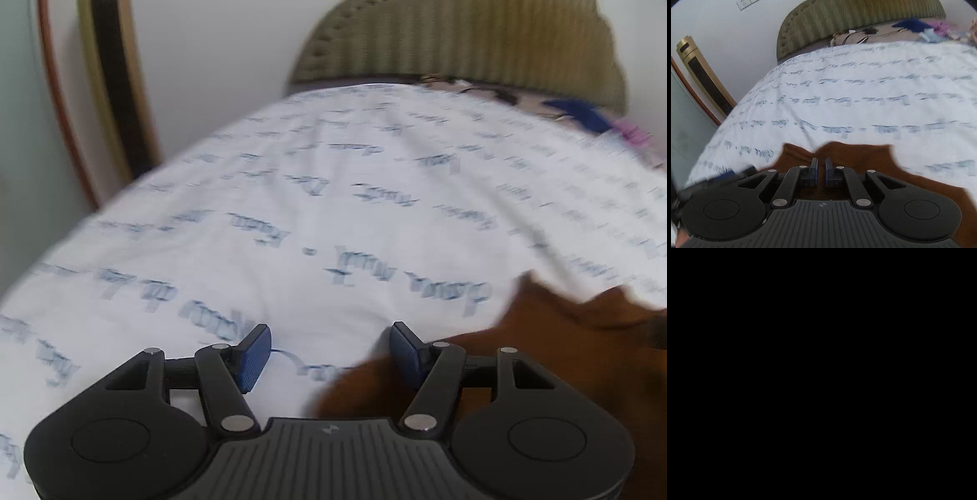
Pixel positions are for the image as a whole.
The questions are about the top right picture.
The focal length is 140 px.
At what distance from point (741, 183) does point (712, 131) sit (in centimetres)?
123.2

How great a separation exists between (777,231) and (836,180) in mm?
58

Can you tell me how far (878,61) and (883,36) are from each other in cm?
51.4

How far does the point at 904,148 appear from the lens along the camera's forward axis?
0.169 metres

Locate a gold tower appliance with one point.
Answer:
[703, 80]

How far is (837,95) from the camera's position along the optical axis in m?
0.280

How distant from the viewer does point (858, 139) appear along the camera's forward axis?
0.668ft

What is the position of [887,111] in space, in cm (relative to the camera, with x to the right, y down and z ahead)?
(10.7, -2.7, 21.9)

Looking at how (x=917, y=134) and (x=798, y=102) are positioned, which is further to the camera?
(x=798, y=102)

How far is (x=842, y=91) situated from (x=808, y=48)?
2.632 ft

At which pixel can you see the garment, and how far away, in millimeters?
(862, 156), 174 millimeters

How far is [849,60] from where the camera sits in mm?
353

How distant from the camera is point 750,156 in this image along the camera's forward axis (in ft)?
0.804

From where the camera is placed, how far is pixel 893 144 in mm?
180

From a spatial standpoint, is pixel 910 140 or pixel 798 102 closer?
pixel 910 140

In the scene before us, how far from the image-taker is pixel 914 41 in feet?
1.661

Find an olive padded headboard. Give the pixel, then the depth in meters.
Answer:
(843, 24), 0.840 meters

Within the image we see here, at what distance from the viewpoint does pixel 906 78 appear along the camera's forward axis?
249 mm

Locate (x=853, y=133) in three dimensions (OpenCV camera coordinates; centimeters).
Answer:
(4.7, 0.8, 21.4)

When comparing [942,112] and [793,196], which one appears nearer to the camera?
[793,196]
